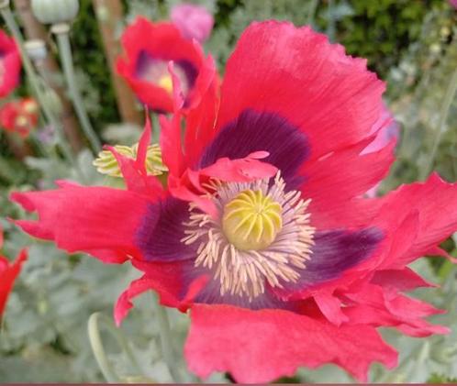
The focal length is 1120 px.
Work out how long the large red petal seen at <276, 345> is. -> Roughly 51 mm.
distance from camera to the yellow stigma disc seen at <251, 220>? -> Roughly 320 mm.
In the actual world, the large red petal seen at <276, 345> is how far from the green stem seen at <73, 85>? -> Roughly 254 mm.
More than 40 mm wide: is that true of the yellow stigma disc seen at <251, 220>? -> No.
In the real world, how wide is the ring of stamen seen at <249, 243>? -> Roughly 34 mm.
